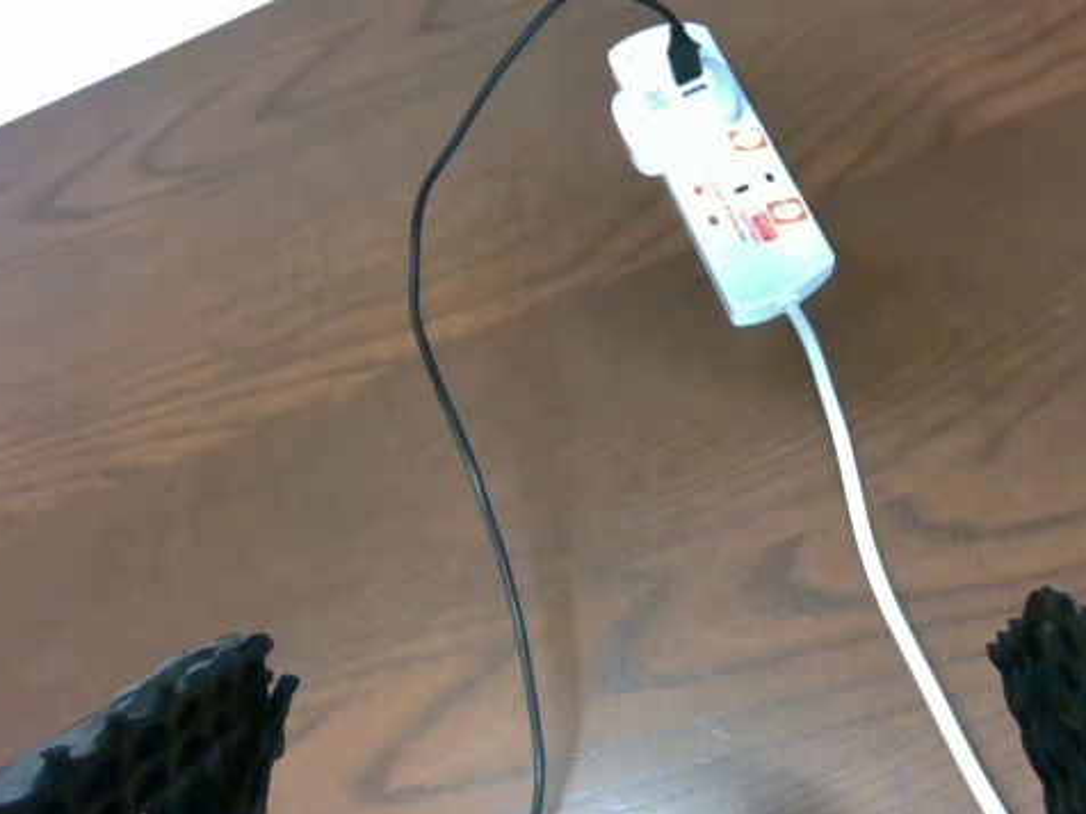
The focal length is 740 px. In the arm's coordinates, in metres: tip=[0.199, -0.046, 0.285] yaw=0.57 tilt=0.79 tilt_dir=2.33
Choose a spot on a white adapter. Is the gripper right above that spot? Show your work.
White adapter: at (694, 135)
Spot straight below the gripper: (724, 674)
Gap right in the picture ≈ -0.001 m
Gap up in the picture ≈ 0.283 m
Picture right, in the arm's axes = (cos(yaw), sin(yaw)) = (cos(0.57), sin(0.57)) = (0.842, 0.540)
Picture up, in the arm's axes = (-sin(yaw), cos(yaw)) = (-0.540, 0.842)
Move = gap right × picture right + gap up × picture up = -0.001 × (0.842, 0.540) + 0.283 × (-0.540, 0.842) = (-0.154, 0.238) m
Goal = tip + move = (0.199, -0.046) + (-0.154, 0.238) = (0.045, 0.192) m
Distance to move = √((-0.154)² + 0.238²) = 0.283 m
Lined up (within 0.02 m)? 0.283 ≥ 0.02, so no
